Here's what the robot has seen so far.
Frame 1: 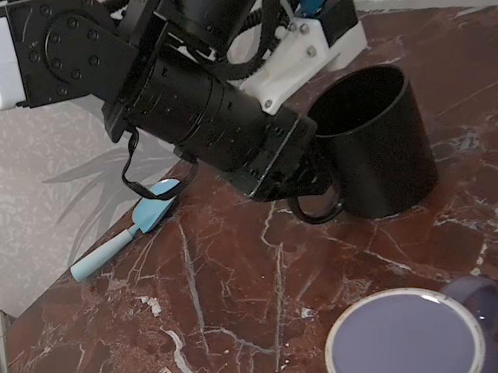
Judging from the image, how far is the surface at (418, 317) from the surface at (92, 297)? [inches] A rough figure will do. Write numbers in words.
Seventeen inches
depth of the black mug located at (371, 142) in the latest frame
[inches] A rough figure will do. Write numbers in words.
Sixteen inches
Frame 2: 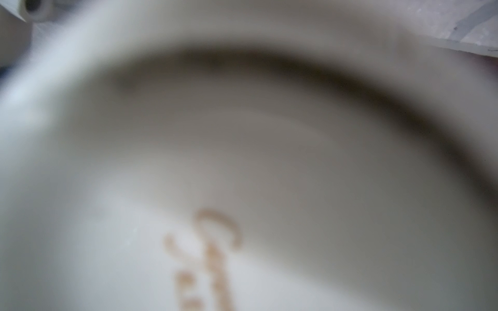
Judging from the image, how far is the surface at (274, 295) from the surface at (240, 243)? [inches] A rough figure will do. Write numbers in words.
One inch
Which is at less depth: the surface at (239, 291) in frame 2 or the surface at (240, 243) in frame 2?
The surface at (239, 291) in frame 2
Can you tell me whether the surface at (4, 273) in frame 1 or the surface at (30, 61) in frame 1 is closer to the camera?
The surface at (30, 61) in frame 1
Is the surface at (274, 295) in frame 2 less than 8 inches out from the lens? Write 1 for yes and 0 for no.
1
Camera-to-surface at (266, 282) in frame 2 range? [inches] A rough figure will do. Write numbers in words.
Three inches
